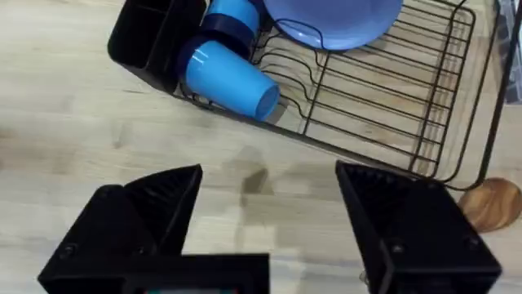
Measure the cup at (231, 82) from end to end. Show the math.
Real size ≈ 13.6 cm
Endpoints: (181, 51), (273, 109)
Size in pixels = sqrt((273 - 181)^2 + (109 - 51)^2) = 109 px
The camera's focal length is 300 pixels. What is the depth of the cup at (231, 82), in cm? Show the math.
Distance = focal length * real size / size in pixels = 300 * 13.6 / 109 = 37.4 cm
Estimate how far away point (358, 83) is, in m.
0.46
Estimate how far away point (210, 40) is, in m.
0.38
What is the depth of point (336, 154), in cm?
44.6
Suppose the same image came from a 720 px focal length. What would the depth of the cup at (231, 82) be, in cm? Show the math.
Distance = focal length * real size / size in pixels = 720 * 13.6 / 109 = 89.8 cm
